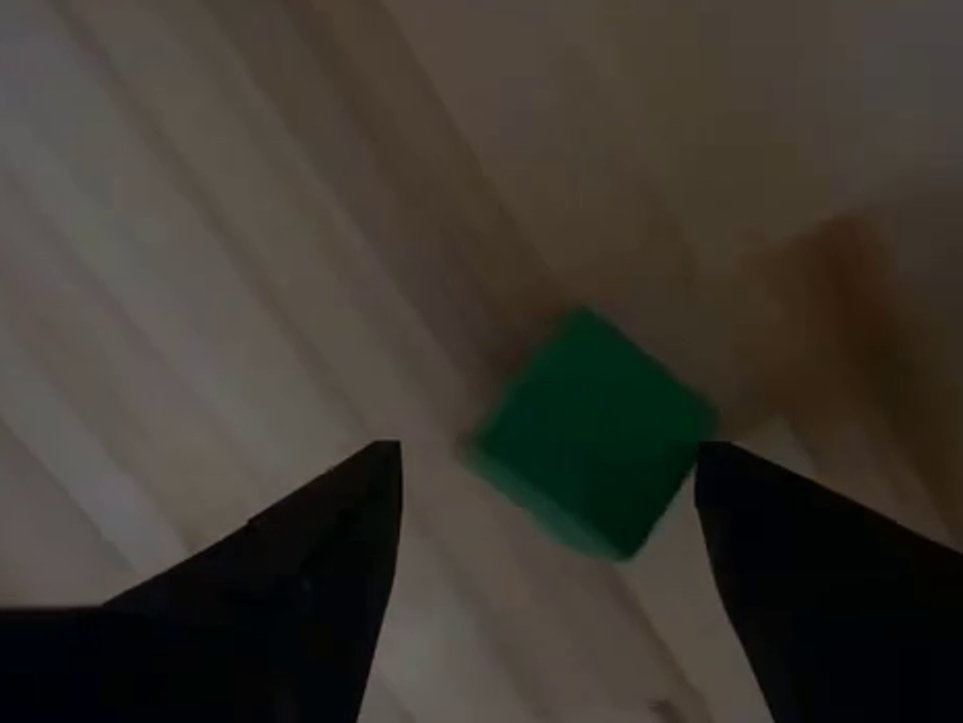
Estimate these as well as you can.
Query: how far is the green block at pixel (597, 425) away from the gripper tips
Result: 0.012 meters
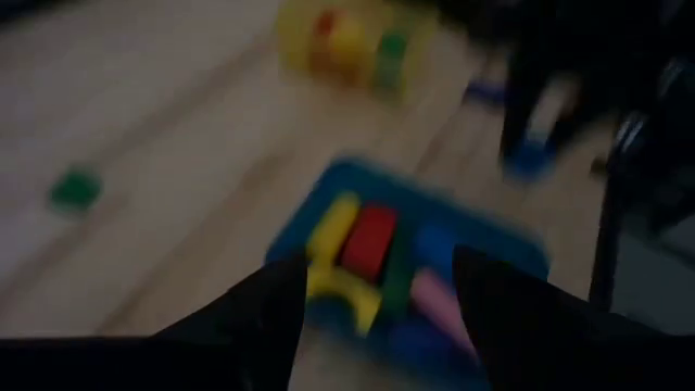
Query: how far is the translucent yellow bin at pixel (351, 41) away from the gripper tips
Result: 0.371 meters
